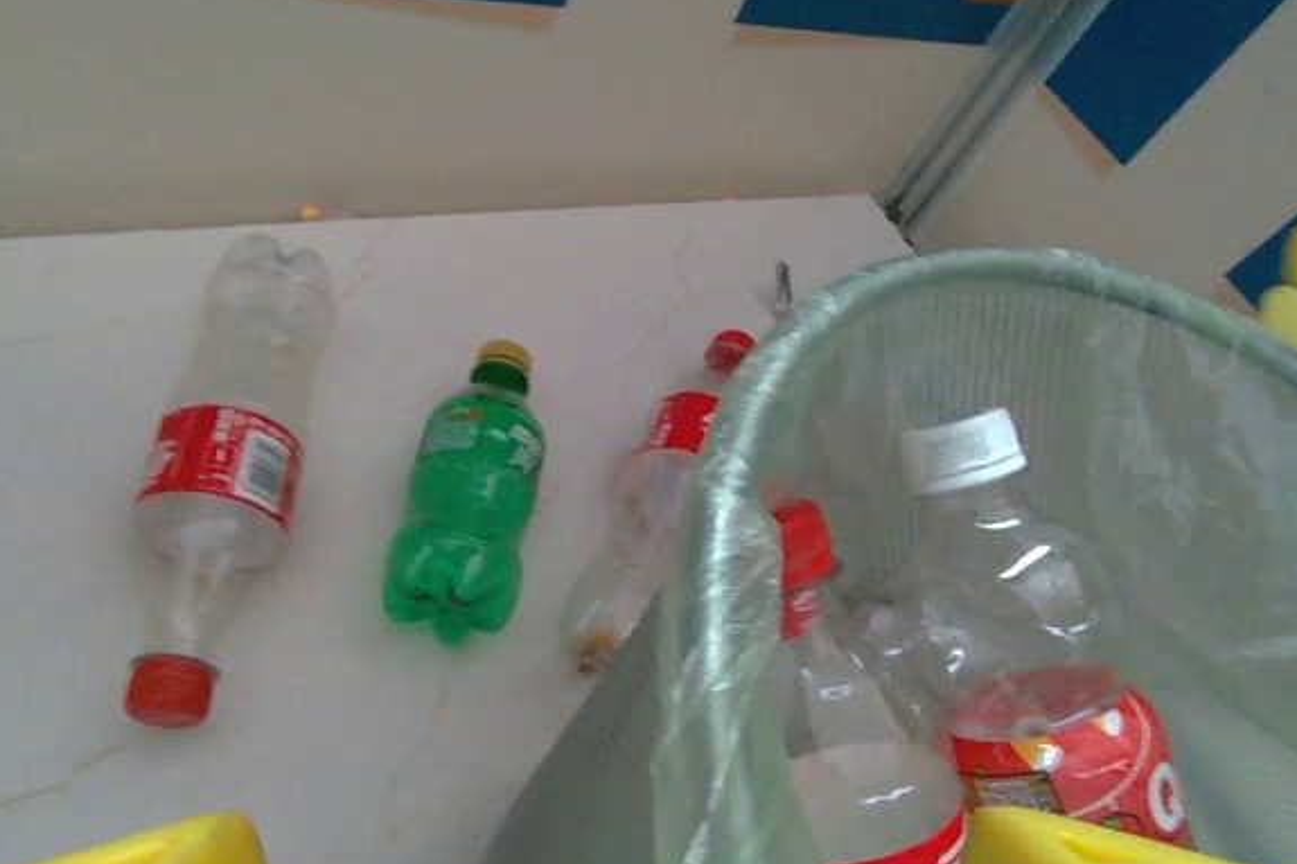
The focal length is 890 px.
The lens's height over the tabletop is 379 mm.
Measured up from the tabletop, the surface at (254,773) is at 0 mm.
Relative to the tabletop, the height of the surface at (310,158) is 27 mm.
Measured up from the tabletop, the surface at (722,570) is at 275 mm.
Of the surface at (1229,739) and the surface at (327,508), the surface at (1229,739) is higher.
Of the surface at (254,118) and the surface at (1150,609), the surface at (1150,609) is higher.
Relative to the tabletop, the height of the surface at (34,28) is 97 mm.
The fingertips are 287 mm off the tabletop.
